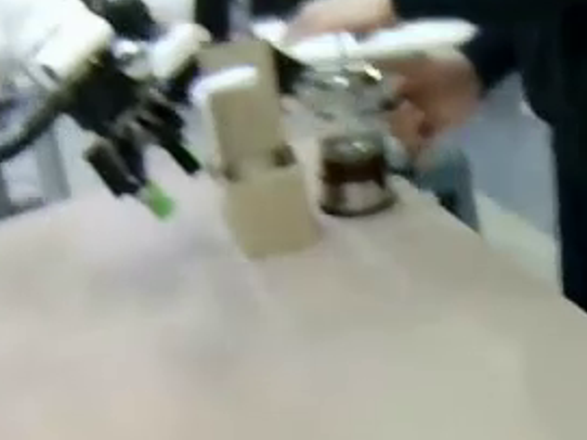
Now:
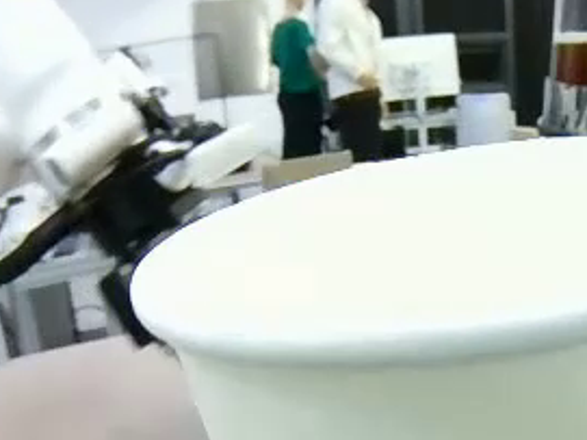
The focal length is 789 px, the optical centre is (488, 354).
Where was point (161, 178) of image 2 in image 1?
[128, 71]
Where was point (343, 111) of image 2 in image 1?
out of view
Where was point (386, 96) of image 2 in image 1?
out of view
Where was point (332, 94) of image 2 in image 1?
out of view
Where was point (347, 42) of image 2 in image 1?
out of view
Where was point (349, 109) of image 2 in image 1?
out of view
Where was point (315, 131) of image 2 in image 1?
out of view
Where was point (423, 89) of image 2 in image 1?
out of view
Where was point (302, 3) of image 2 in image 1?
out of view
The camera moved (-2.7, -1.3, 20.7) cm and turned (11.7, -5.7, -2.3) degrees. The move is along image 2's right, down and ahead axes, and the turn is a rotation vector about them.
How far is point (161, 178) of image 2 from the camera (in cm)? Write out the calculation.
Match in image 1: (128, 71)
Lens distortion: too large to triangulate
Estimated depth ≈ 51.6 cm
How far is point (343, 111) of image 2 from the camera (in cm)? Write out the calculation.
Match in image 1: out of view, so can't triangulate
Estimated depth ≈ 423.8 cm
